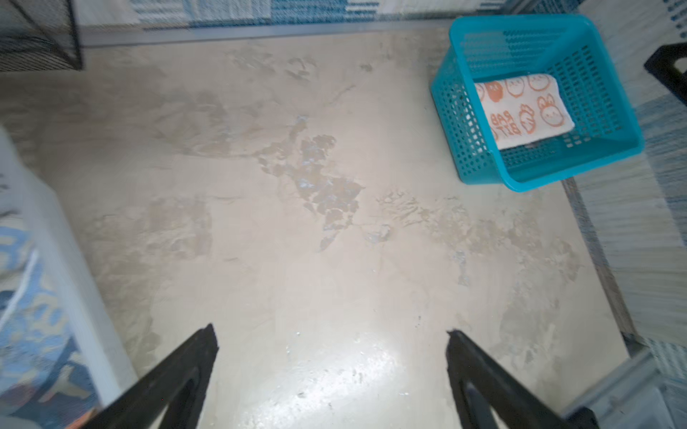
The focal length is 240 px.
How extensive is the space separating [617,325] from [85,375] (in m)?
0.842

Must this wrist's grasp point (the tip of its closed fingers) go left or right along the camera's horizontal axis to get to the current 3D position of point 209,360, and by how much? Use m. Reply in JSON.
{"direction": "left", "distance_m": 0.046}

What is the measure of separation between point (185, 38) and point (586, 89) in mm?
742

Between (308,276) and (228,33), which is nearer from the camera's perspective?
(308,276)

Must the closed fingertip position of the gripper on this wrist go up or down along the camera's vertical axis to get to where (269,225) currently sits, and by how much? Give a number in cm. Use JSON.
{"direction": "up", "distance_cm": 2.7}

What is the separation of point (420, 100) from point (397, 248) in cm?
26.8

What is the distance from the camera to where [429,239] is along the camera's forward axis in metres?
0.402

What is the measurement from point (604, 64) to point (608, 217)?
279 mm

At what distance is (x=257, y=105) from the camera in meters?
0.374

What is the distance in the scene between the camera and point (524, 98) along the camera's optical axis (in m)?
0.472

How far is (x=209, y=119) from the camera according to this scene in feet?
1.157

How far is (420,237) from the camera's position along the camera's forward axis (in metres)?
0.399

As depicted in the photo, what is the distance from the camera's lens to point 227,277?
1.045 ft

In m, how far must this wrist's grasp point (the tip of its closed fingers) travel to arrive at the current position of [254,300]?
0.257

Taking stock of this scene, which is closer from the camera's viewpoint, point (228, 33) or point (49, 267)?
point (49, 267)

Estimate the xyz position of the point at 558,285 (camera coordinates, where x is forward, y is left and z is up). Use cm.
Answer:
(44.9, -42.6, -13.7)

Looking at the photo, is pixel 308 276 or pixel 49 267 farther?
pixel 308 276

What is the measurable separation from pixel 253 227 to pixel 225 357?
15.7cm

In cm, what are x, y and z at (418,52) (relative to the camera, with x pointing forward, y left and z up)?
(47.7, -17.4, 28.9)

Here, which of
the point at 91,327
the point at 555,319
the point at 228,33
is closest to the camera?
the point at 91,327

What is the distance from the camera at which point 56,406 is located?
0.770 feet

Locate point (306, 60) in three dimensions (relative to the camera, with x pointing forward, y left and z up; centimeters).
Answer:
(41.1, 4.3, 23.5)

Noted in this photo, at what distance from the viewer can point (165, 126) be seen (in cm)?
33.6

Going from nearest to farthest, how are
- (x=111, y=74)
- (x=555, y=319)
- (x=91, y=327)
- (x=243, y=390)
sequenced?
(x=91, y=327), (x=243, y=390), (x=111, y=74), (x=555, y=319)

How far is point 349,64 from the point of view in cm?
43.1

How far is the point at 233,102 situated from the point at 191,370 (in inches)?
14.34

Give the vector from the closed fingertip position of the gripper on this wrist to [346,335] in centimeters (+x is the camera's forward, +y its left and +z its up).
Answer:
(24.7, -2.2, -12.0)
